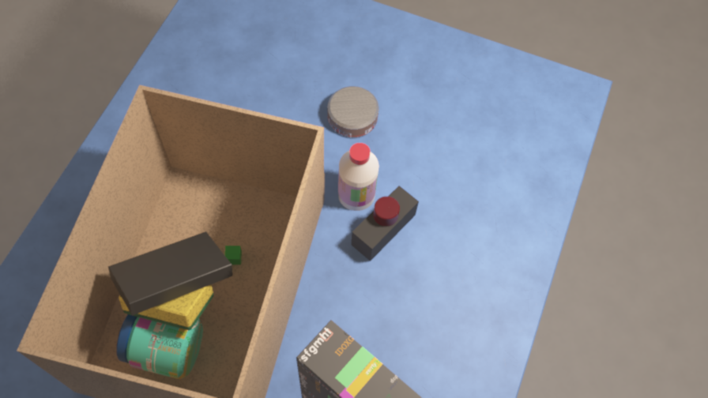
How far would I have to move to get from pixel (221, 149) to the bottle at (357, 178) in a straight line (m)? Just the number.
0.207
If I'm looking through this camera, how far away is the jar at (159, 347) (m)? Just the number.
0.996
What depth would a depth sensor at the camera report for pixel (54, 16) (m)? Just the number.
2.266
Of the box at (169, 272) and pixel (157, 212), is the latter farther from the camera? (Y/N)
Y
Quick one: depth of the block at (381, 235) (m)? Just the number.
1.117
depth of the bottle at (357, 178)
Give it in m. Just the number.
1.101
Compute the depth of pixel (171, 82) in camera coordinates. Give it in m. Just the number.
1.288
